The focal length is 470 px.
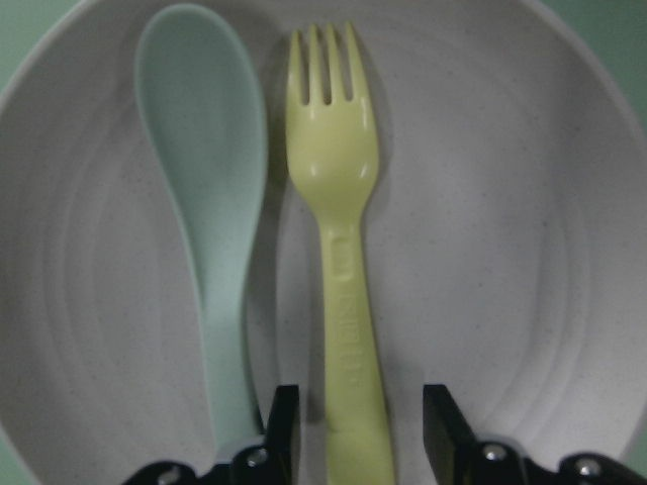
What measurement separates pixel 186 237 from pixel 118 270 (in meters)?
0.028

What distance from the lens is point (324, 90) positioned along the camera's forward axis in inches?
5.36

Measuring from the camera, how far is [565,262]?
145 millimetres

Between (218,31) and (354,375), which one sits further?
(354,375)

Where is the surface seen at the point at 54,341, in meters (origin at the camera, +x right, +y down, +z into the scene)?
(-0.089, 0.032, 0.154)

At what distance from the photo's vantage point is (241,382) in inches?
5.84

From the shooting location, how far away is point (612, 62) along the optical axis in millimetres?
143

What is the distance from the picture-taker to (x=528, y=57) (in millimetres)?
125

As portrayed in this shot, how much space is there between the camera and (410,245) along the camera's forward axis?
0.151m

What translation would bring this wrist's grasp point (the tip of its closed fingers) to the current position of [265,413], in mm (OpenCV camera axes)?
(-33, 1, 1)

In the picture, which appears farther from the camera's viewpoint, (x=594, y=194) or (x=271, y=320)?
(x=271, y=320)

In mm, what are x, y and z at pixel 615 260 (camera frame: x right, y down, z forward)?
(84, 5, 135)

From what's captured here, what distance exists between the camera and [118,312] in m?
0.157

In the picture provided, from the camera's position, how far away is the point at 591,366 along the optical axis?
0.142 m

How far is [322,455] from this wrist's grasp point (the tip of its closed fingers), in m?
0.021

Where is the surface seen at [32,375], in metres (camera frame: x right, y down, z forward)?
(-0.094, 0.042, 0.150)

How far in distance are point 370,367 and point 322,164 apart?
0.218 ft

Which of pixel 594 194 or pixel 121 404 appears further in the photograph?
pixel 121 404

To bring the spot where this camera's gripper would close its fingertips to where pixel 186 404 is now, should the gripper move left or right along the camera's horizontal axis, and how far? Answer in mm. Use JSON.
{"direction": "left", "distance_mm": 60}

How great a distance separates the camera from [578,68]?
0.388ft

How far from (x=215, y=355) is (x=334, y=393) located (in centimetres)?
4.0

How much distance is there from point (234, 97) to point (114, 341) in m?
0.090

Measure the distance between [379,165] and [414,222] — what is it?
0.022 m

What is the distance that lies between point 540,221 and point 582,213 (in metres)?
0.012
